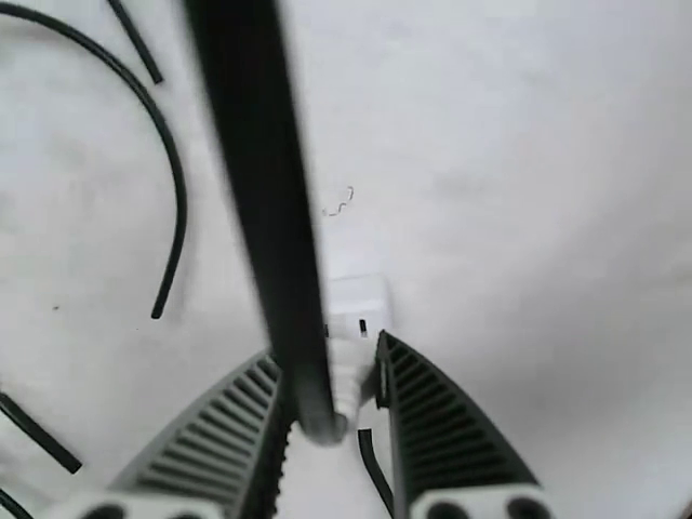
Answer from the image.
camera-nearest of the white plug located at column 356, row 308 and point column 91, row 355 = white plug located at column 356, row 308
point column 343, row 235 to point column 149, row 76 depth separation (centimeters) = 2
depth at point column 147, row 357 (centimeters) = 18
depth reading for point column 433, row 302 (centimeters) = 17
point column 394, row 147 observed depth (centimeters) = 14
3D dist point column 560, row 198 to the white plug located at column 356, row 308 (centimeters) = 7
